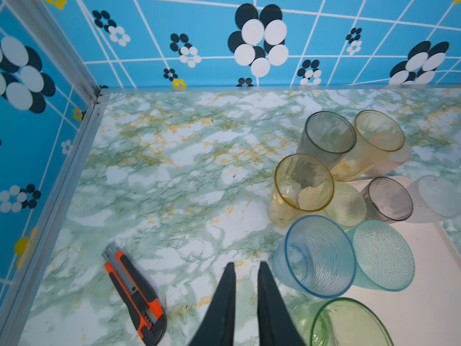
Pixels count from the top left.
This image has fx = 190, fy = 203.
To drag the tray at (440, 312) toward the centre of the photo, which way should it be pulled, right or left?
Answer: left
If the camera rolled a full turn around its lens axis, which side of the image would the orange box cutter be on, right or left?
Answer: left
